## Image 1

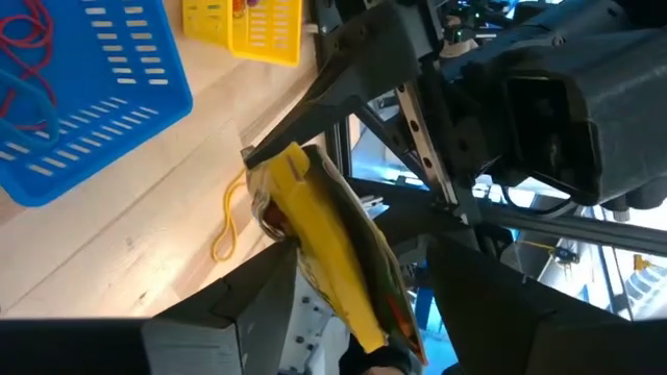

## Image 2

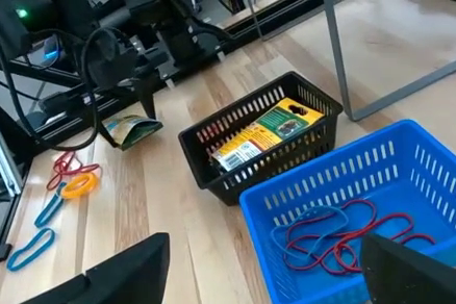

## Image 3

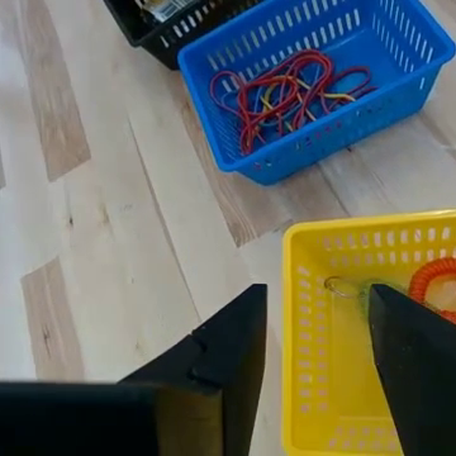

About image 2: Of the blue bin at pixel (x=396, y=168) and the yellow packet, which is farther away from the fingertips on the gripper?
the yellow packet

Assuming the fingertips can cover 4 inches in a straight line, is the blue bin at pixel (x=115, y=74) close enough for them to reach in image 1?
no

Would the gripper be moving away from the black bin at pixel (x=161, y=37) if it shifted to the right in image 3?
yes

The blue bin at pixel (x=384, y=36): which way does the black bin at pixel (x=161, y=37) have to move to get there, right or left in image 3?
right

